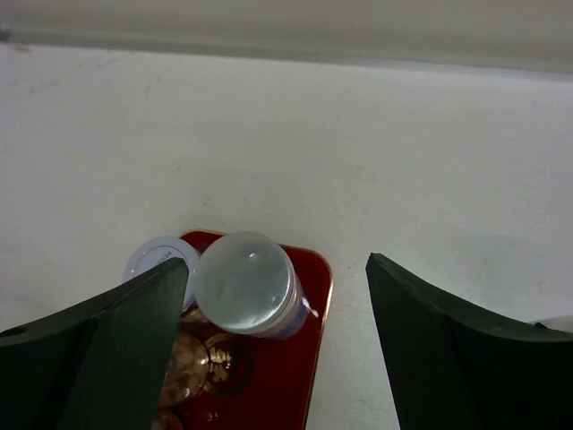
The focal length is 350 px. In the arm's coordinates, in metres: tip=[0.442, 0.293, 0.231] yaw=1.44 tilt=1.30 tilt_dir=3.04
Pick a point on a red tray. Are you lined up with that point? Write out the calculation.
Red tray: at (267, 394)
Spot straight below the gripper: (292, 293)
Offset right in the image ~ -0.041 m
Offset up in the image ~ -0.058 m
Image right, in the arm's axes = (cos(yaw), sin(yaw)) = (cos(1.44), sin(1.44)) = (0.130, 0.991)
Image up, in the arm's axes = (-sin(yaw), cos(yaw)) = (-0.991, 0.130)
Move = offset right * image right + offset up * image up = -0.041 * (0.130, 0.991) + (-0.058) * (-0.991, 0.130) = (0.052, -0.048) m
Goal = tip + move = (0.442, 0.293) + (0.052, -0.048) = (0.494, 0.245) m
Length of the move = sqrt(0.052**2 + (-0.048)**2) = 0.071 m
Lined up (within 0.02 m)? 0.071 >= 0.02, so no
